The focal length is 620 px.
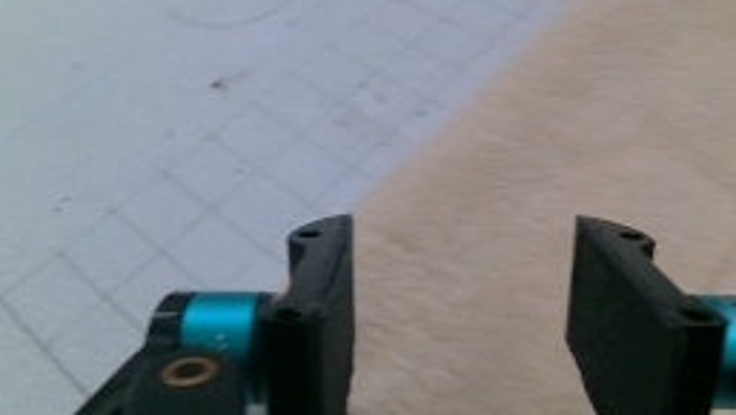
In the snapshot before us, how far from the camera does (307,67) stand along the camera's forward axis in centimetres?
23.3

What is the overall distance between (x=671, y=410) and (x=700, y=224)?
127 millimetres

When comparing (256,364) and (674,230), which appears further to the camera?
(674,230)

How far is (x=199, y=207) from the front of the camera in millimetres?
195

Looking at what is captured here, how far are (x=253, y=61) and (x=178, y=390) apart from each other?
189 mm

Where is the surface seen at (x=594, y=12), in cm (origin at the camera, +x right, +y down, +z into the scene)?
(8.9, -7.6, 24.3)

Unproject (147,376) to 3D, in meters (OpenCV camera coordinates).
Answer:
(-0.023, 0.018, 0.067)

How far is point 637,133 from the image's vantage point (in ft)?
0.666

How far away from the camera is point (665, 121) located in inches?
8.08

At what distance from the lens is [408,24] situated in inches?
9.64

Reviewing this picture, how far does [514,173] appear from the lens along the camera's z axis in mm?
195

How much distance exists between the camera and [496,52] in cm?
23.1

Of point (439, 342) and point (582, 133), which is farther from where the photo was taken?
point (582, 133)

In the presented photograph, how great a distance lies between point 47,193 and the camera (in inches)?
8.02

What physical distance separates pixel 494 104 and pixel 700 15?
0.098 m

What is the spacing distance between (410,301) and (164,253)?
74mm

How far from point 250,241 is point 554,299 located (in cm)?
8.9

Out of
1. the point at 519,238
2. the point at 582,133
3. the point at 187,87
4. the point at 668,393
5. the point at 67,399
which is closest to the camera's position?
the point at 668,393

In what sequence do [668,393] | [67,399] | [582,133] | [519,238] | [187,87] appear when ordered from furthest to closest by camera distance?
[187,87] > [582,133] > [519,238] > [67,399] > [668,393]

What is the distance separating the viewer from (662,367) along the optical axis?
0.071 metres

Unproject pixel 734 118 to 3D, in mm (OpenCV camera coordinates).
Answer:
(124, -30, 204)

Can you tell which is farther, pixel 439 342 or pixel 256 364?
pixel 439 342

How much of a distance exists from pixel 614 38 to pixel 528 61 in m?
0.036
